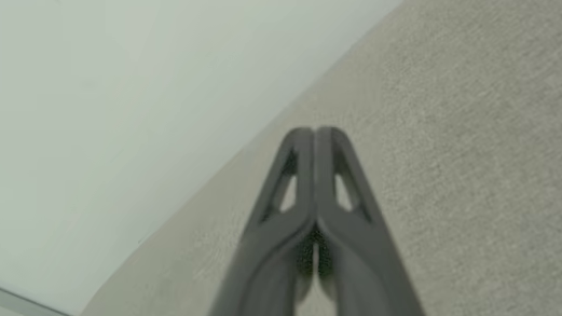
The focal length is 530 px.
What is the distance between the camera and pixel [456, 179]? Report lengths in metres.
0.248 metres

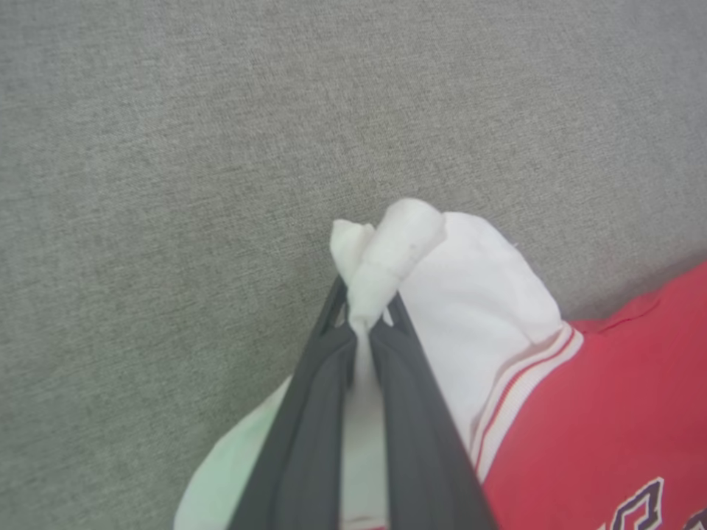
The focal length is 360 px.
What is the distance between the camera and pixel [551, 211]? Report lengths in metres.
0.183 metres

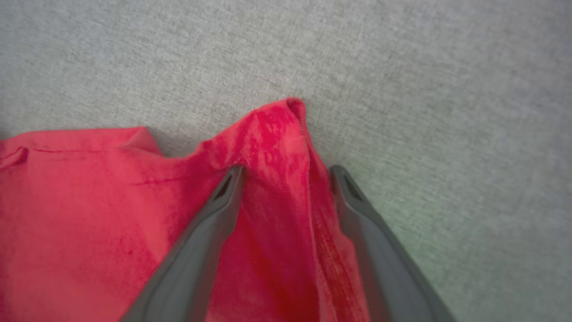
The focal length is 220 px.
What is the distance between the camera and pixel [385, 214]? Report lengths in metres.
0.096 metres

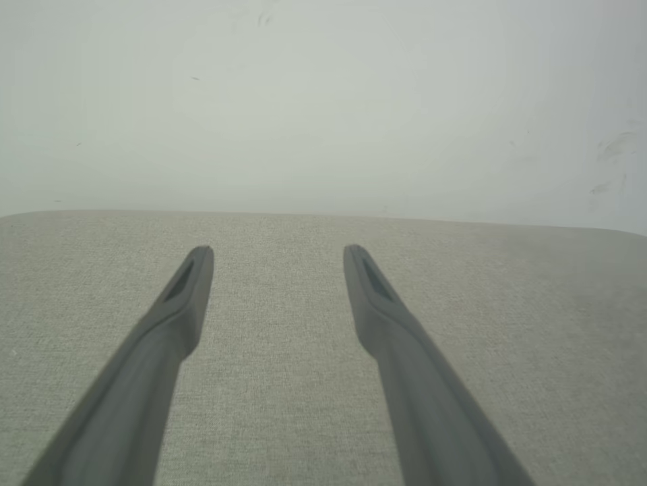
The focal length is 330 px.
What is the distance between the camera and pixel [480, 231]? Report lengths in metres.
0.502 metres

